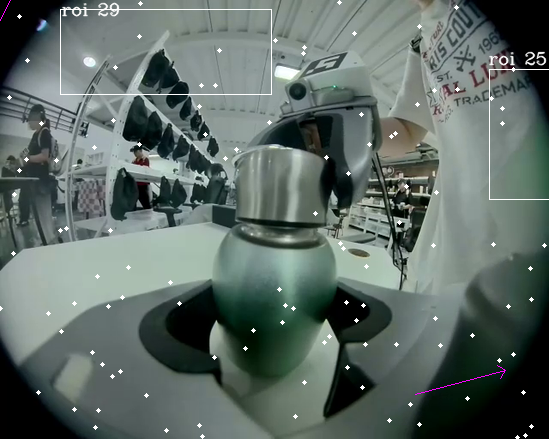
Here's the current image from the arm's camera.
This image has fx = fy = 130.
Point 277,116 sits 2.7 m from the camera.
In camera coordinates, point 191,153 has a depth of 1.2 m.
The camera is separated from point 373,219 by 3.5 m.
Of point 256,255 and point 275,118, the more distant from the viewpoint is point 275,118.
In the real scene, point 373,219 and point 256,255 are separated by 4.8 m, point to point.
